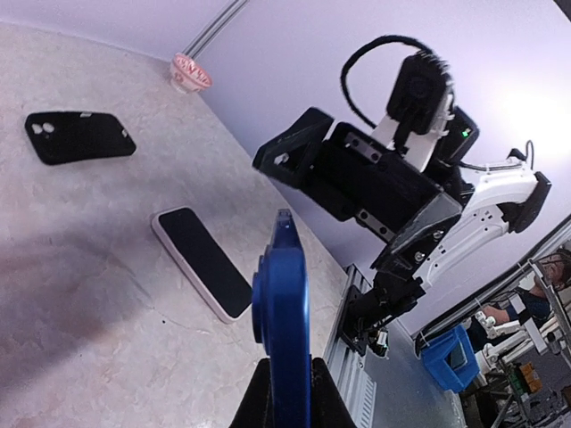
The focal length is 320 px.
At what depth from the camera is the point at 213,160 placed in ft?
1.879

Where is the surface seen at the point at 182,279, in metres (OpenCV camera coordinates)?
(-0.113, 0.071, 0.326)

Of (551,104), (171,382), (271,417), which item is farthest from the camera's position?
(551,104)

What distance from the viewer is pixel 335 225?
78.2 cm

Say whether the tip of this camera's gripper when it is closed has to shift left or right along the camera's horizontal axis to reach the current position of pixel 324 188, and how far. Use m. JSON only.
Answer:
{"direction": "right", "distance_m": 0.029}

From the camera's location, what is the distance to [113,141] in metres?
0.360

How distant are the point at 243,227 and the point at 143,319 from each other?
0.265 m

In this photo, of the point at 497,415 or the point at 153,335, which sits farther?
the point at 497,415

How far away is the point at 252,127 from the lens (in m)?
0.798

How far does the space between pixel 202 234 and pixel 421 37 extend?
26.25 inches

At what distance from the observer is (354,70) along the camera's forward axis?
0.693m

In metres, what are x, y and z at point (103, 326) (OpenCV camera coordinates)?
(-0.149, 0.091, 0.216)

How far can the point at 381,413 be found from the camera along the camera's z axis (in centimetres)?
42.5

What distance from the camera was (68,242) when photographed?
0.235m

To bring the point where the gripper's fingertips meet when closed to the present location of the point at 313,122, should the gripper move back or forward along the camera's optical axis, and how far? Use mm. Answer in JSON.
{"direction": "forward", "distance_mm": 120}

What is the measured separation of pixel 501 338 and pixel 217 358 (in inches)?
53.73

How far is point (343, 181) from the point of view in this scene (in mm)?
246

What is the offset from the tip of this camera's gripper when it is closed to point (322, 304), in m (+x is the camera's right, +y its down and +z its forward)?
(0.061, 0.106, 0.439)

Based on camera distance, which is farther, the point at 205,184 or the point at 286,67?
the point at 286,67

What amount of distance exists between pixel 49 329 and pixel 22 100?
277mm

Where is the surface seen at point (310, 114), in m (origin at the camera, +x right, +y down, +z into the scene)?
(0.017, -0.072, 0.220)

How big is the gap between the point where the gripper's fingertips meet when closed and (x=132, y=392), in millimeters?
181

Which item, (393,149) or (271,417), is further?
(393,149)

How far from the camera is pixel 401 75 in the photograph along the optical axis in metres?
0.189

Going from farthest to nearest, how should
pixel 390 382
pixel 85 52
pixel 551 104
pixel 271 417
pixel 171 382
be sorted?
pixel 551 104 → pixel 390 382 → pixel 85 52 → pixel 171 382 → pixel 271 417

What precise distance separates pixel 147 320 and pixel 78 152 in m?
0.202
